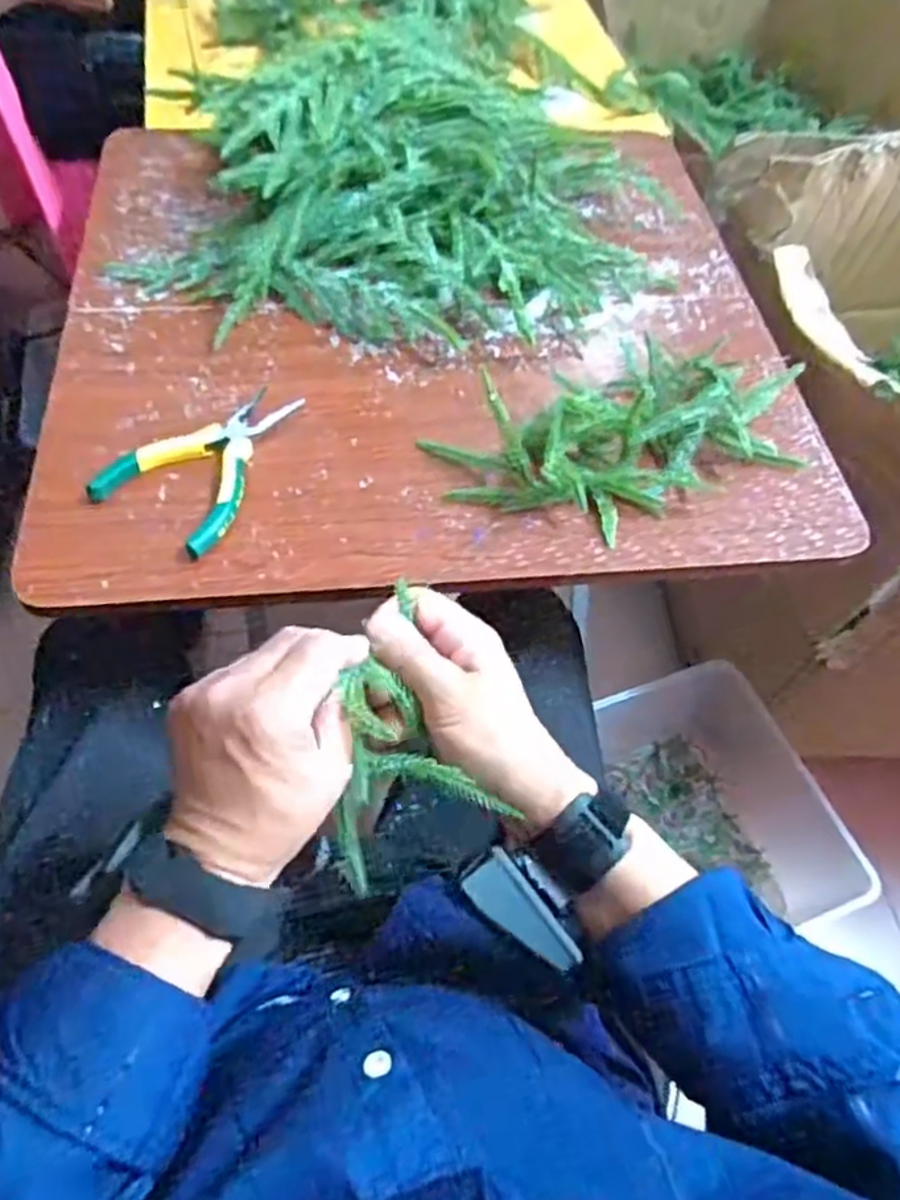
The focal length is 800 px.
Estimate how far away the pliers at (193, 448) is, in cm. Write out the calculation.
Opposite edges: (294, 400), (197, 560)
Real size across the view ≈ 13.0 cm
Apparent size = √((294 − 197)² + (560 − 400)²) = 187 px
Distance from the camera = focal length × real size / apparent size = 800 × 13.0 / 187 = 55.6 cm
